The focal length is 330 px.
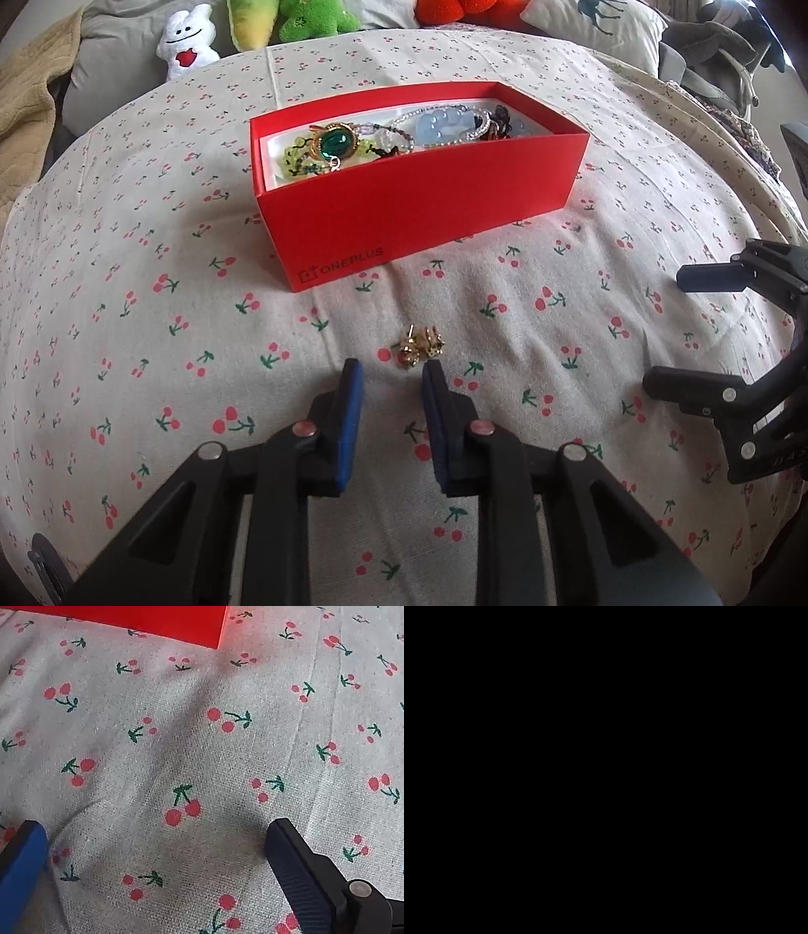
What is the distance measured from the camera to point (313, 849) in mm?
121

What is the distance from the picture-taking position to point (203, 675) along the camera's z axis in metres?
0.149

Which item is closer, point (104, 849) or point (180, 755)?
point (104, 849)

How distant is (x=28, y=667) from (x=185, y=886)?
12.9 cm

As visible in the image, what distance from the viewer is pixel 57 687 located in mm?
140

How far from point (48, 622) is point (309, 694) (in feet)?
0.483

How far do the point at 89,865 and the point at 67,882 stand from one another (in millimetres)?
10

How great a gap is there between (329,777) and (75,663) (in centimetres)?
13.0

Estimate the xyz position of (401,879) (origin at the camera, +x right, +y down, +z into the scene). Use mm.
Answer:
(89, 50, 119)

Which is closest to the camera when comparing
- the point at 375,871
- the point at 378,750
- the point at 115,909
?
the point at 115,909

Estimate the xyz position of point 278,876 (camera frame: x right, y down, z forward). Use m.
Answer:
(0.027, 0.036, 0.105)

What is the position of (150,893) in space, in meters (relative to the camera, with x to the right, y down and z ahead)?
(-0.016, 0.042, 0.104)

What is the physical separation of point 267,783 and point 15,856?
0.096 metres

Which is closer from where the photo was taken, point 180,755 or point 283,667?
point 180,755

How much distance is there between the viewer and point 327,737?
0.141 meters

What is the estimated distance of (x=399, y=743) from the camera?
0.146m

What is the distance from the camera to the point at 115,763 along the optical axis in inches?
5.05

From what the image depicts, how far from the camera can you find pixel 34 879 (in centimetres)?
9.1

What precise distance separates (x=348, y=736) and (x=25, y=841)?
14.0cm

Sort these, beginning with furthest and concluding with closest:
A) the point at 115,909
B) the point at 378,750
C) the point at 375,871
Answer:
the point at 378,750
the point at 375,871
the point at 115,909

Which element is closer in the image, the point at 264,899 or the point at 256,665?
the point at 264,899

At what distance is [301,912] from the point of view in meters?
0.086

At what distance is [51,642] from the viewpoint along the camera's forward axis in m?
0.149
